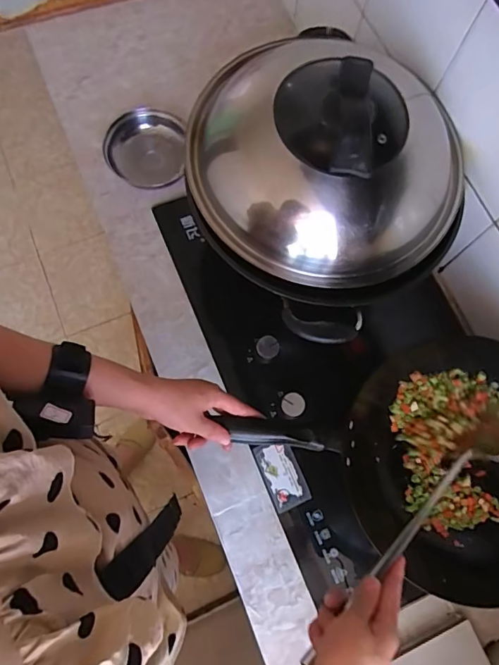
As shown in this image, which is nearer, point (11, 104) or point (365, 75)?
point (365, 75)

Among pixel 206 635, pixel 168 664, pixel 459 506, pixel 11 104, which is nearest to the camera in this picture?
pixel 168 664

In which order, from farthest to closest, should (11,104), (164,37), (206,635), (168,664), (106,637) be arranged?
1. (11,104)
2. (206,635)
3. (164,37)
4. (168,664)
5. (106,637)

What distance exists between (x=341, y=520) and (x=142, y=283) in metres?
0.566

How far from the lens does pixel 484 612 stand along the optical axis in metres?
0.638

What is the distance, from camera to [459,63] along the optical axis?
585 millimetres

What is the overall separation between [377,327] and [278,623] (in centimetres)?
51.7

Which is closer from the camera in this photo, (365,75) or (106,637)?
(106,637)

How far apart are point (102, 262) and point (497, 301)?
1.160 m

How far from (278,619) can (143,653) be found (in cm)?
41.5

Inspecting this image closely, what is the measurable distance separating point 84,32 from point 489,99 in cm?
70.9

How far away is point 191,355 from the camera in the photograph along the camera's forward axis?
714 mm

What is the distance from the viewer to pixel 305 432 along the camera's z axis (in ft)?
1.760

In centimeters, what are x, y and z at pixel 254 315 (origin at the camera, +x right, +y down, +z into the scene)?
(1.0, -3.2, 87.6)

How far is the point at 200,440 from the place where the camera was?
518 millimetres

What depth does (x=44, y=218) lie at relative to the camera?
157.1 cm

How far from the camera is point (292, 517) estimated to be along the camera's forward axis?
92.8 centimetres

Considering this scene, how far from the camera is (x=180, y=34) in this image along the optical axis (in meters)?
0.861

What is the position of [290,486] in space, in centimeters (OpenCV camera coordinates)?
(6.1, 22.9, 66.6)

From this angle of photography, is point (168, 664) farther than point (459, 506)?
No

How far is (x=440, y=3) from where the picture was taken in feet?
2.287

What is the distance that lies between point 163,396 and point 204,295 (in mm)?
416

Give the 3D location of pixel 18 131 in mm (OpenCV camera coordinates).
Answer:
(-784, -683, 1523)
